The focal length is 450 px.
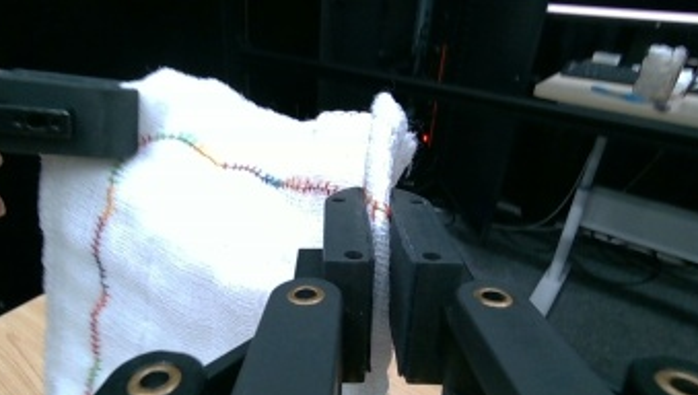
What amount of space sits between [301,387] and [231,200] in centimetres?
10.4

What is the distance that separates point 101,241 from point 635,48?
5.185 ft

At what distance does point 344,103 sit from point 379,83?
1.345ft

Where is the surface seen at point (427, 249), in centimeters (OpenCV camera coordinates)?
(1.4, 0.9, 8.0)

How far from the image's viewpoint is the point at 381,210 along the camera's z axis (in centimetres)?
10.1

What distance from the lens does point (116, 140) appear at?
0.472 feet

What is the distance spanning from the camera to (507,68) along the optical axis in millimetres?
1451

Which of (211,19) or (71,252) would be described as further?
(211,19)

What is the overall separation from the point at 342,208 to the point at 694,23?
5.122 ft

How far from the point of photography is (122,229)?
0.498 feet

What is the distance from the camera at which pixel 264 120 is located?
16.2cm

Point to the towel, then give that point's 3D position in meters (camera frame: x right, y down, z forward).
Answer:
(213,243), at (-0.043, 0.015, 0.141)

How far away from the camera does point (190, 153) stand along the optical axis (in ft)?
0.51

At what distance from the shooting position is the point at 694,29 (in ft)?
4.13

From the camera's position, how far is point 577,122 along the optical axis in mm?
852

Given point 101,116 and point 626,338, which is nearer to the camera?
point 101,116

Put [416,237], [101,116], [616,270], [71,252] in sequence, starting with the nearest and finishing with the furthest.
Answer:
[416,237], [101,116], [71,252], [616,270]

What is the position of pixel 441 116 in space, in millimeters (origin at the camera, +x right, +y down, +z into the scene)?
(403, -354, 1977)
